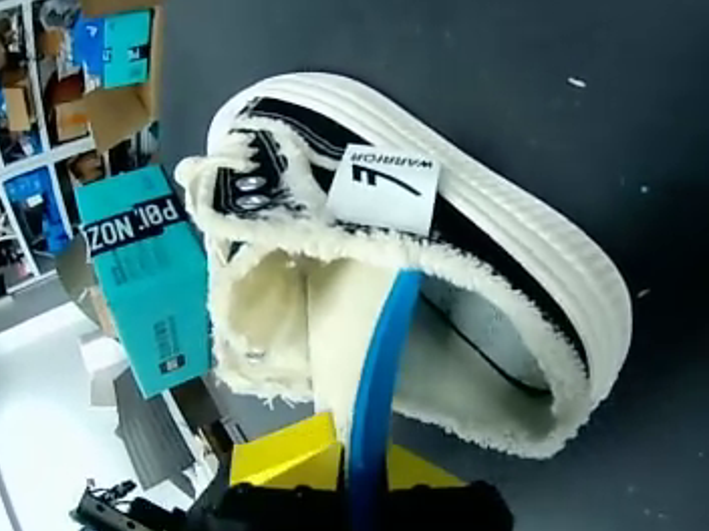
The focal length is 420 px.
| farther item, the shoe at (510, 284) vs the spot at pixel (21, 425) | spot at pixel (21, 425) |
| the insole at (371, 371) compared to the spot at pixel (583, 503), nearer | insole at (371, 371) |
| the spot at pixel (289, 324) depth (centimetres) | 17 |
| depth order the spot at pixel (695, 248) vs the spot at pixel (506, 475) - farther | spot at pixel (506, 475) |
| the spot at pixel (619, 517) depth estimate (centimetres) | 15 |
| estimated depth of the spot at pixel (139, 11) (centimetres) | 107 |
